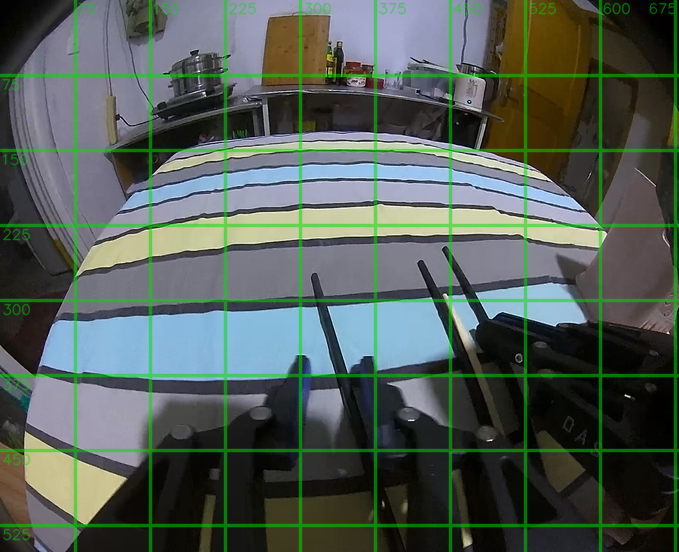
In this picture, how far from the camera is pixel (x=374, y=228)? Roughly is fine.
It's roughly 20 cm from the lens.
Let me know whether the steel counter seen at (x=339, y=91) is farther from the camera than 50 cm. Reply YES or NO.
YES
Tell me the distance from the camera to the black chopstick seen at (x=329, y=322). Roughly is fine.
The black chopstick seen at (x=329, y=322) sits about 14 cm away.
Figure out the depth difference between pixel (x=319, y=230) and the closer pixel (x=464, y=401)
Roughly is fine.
It's 8 cm deeper.
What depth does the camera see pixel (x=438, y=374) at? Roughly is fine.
Approximately 13 cm.
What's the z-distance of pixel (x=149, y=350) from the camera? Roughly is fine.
12 cm.
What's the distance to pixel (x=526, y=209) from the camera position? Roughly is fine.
26 cm or so.
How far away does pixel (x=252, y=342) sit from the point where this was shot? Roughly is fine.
Looks like 13 cm.
